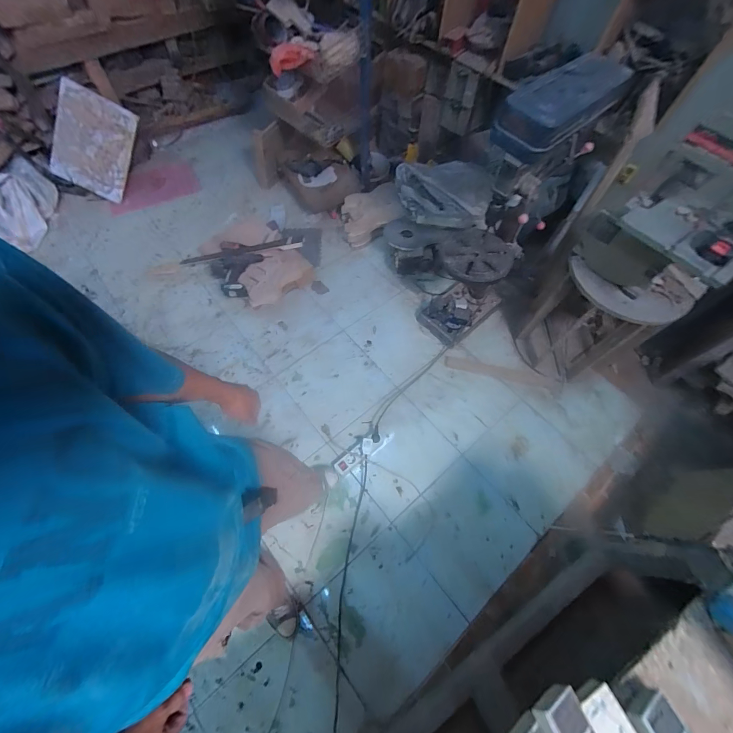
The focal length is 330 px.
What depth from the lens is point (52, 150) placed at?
1854 millimetres

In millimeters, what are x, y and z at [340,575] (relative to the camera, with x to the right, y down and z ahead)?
(-91, 724, 1161)

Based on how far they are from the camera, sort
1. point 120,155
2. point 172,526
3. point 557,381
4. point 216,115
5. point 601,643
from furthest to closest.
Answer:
point 216,115, point 120,155, point 557,381, point 601,643, point 172,526

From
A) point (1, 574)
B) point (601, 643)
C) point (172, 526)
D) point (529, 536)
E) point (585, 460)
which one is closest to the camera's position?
point (1, 574)

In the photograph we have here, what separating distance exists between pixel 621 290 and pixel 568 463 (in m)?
0.706

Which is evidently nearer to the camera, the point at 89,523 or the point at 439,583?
the point at 89,523

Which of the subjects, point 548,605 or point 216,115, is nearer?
point 548,605

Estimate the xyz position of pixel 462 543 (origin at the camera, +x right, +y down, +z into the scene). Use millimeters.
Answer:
(347, 642, 1211)

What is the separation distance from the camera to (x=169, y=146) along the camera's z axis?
219.7 centimetres

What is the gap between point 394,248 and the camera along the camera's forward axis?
170.8 cm

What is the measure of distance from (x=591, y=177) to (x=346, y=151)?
4.203ft

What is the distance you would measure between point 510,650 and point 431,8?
2630 millimetres

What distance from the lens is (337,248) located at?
189.1cm

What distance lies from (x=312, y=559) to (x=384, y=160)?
2164 mm

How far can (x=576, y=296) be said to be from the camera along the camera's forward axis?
153.2 cm

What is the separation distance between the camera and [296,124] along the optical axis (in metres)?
1.734

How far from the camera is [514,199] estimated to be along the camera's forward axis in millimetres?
1132

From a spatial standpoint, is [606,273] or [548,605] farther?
[606,273]

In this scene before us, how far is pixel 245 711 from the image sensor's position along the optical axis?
999 millimetres

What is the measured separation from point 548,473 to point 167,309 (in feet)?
6.323

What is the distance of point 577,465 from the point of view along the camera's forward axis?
138.7cm

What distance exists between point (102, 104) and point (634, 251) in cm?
257.2

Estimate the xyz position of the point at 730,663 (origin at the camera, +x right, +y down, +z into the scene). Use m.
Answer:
(0.590, 0.483, 0.543)
